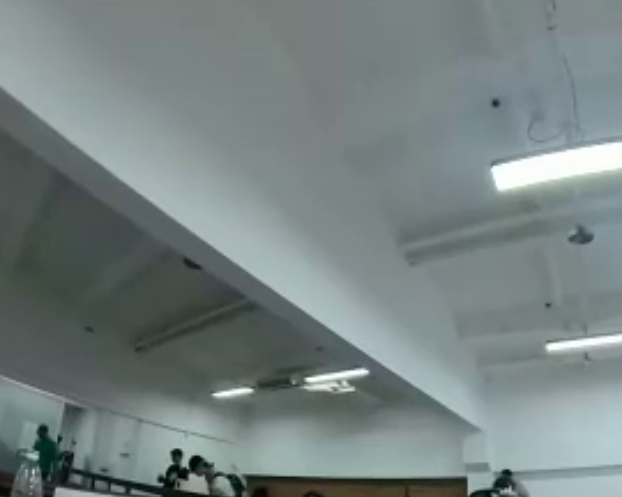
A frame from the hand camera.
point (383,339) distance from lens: 9 feet
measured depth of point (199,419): 21 feet
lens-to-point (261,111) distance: 8 feet
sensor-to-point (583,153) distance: 5 feet
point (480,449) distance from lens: 13 feet
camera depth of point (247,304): 16 feet
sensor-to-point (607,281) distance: 10 feet
